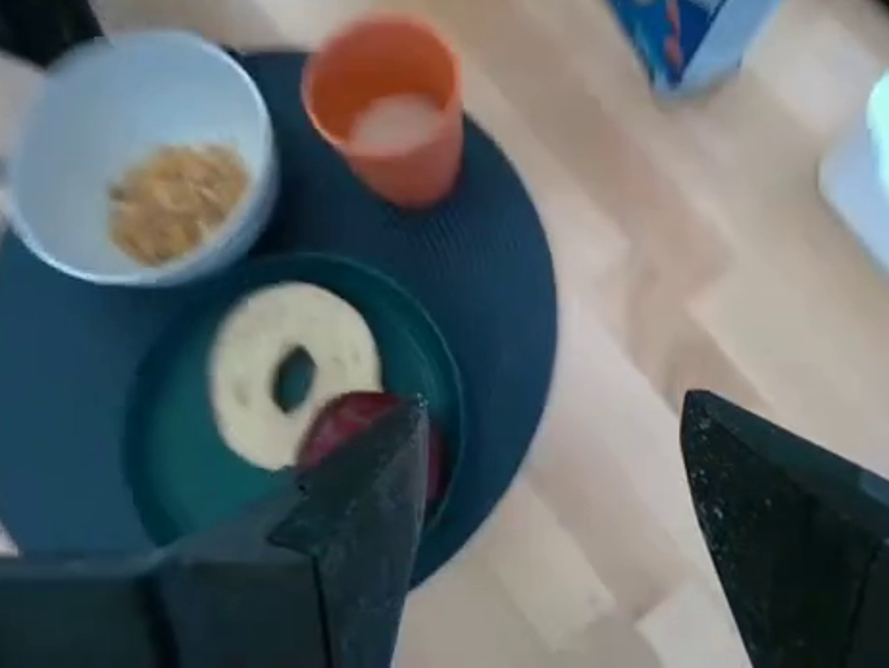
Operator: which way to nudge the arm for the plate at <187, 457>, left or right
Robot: left
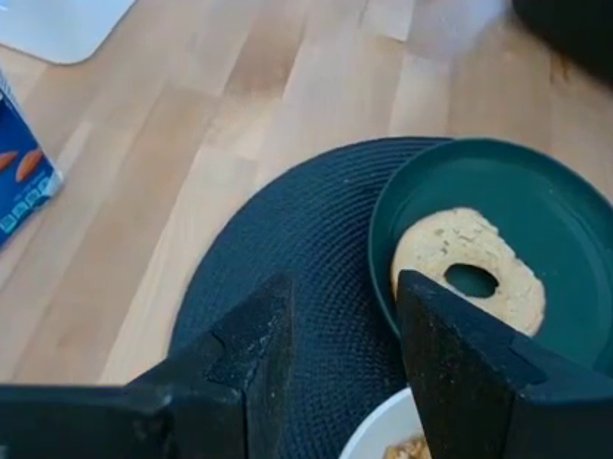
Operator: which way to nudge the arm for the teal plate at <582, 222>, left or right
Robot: right
